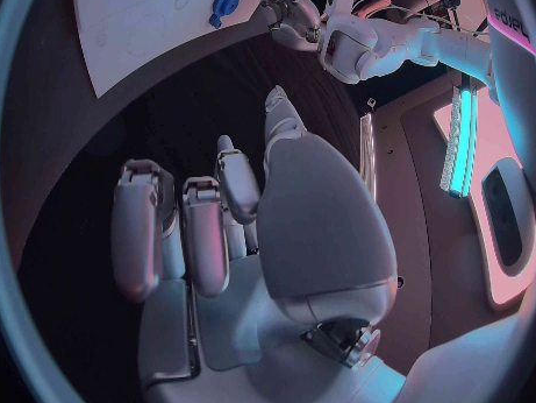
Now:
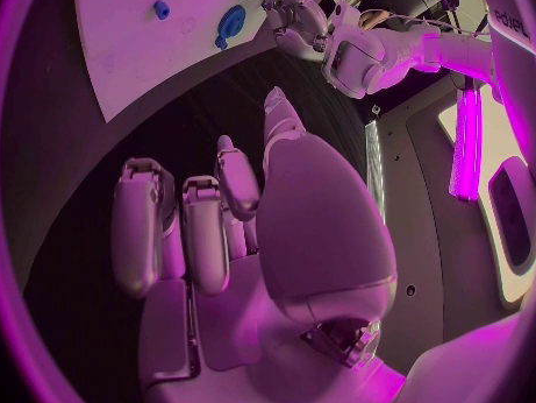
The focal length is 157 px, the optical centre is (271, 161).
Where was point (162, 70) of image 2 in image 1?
[154, 46]
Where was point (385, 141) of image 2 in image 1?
[379, 134]
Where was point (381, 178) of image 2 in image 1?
[374, 170]
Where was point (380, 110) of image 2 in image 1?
[376, 103]
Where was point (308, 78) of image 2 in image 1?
[305, 65]
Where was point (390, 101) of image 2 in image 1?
[386, 96]
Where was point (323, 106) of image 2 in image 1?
[319, 94]
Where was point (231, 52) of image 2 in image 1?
[226, 32]
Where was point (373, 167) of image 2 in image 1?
[367, 157]
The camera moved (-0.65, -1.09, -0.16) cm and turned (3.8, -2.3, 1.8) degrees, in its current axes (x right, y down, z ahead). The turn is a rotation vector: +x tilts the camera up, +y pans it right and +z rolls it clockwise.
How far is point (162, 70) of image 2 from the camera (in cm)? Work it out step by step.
Match in image 1: (154, 46)
Lens distortion: too large to triangulate
Estimated depth: about 19.8 cm
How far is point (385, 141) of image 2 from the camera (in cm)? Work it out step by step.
Match in image 1: (379, 134)
Lens distortion: too large to triangulate
Estimated depth: about 187.8 cm
